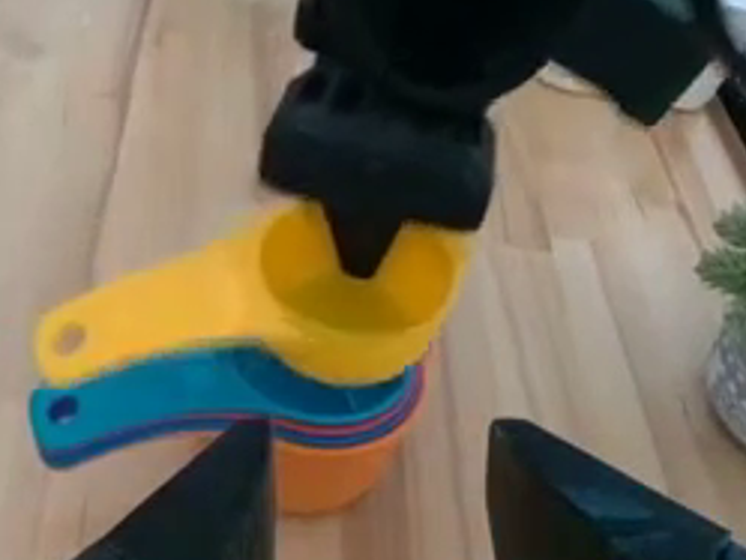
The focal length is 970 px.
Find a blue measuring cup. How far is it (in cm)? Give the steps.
Pixel: (205, 387)
Opposite edges: (30, 416), (419, 387)
Size in the image = √((419 - 30)² + (416 - 387)²) = 390 px
Physical size ≈ 13.3 cm
Distance = focal length × physical size / size in the image = 970 × 13.3 / 390 = 33.1 cm
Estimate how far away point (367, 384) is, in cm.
32.8
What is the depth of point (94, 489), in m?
0.37
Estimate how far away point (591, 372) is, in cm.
45.9
